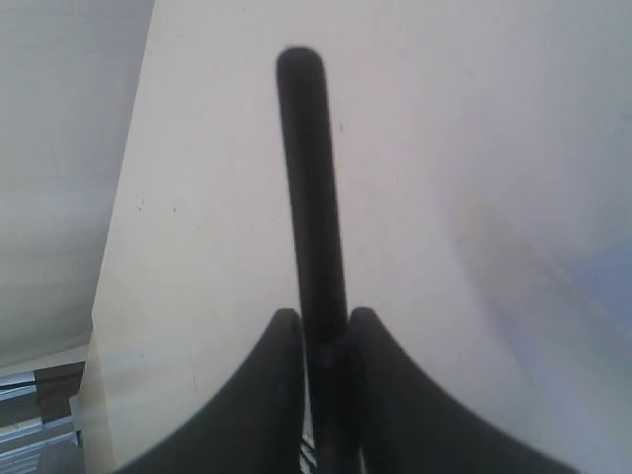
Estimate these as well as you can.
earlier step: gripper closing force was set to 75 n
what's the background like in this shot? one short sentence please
it's a plain, pale greyish surface with a darker grey area off to the left.
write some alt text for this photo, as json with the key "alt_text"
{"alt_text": "a blurry close-up of a long black rod between dark gripper fingers, against a pale surface"}
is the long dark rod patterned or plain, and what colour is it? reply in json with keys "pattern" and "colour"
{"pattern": "plain", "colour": "black"}
Would you say pixel (x=401, y=97) sits under 200 mm away from the camera?
Yes
Camera-to-pixel (x=248, y=214) range (millimeters)?
260 mm
What's the depth to pixel (x=578, y=386) (millimeters)?
108 mm
The point at (x=311, y=178) and pixel (x=39, y=327): distance (millimeters)?
1477 mm
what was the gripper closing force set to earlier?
75 n
